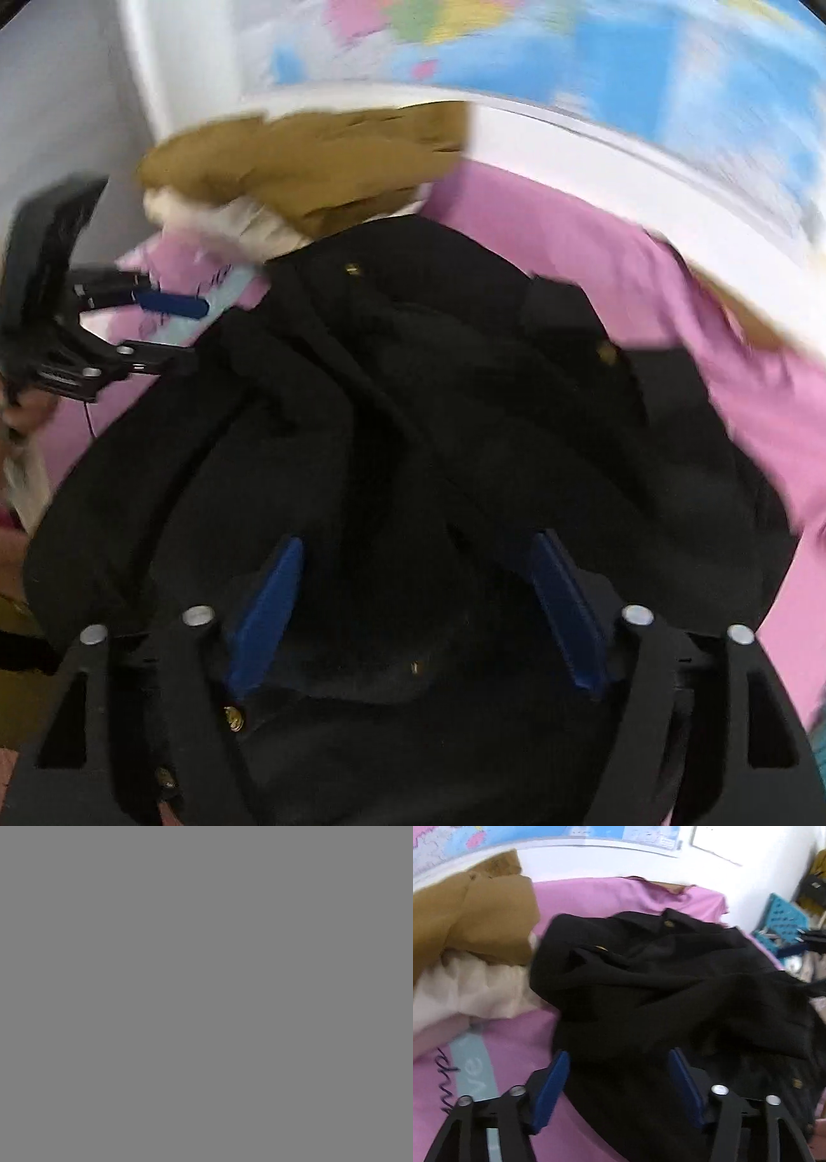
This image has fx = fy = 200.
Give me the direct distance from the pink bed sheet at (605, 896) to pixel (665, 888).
Best guess: 15 centimeters.
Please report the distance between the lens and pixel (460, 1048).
I'd estimate 15 centimeters.
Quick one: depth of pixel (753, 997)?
I'd say 15 centimeters.
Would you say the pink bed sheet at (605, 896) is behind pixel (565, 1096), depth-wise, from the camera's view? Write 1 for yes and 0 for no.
1
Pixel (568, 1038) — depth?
Roughly 17 centimeters.
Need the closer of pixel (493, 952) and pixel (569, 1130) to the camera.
It's pixel (569, 1130).
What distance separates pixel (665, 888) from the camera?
41 centimeters from the camera.
